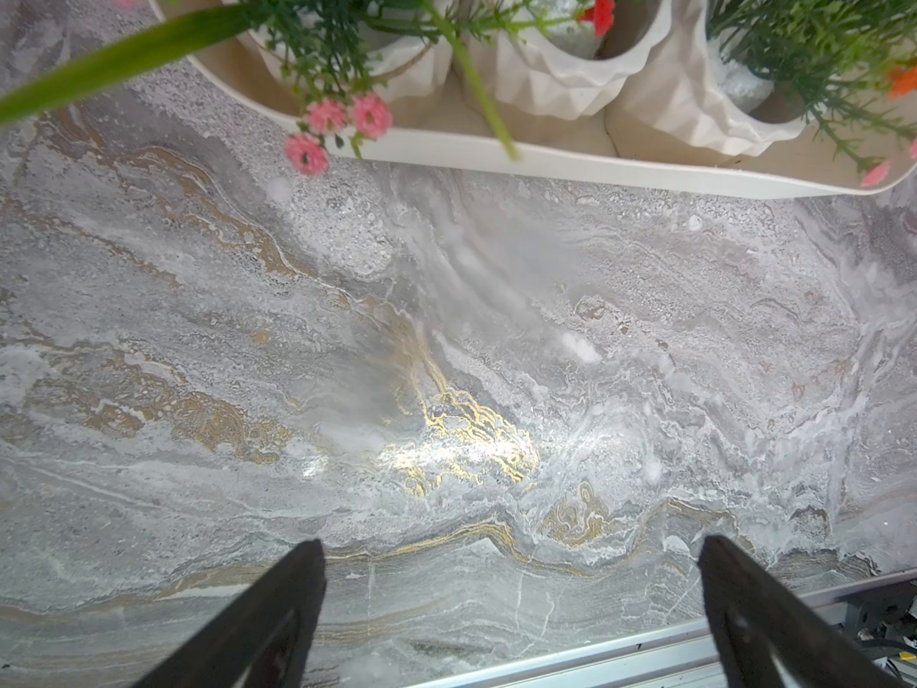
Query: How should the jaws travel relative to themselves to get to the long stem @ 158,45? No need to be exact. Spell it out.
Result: Eight centimetres to the left, ten centimetres up, five centimetres forward
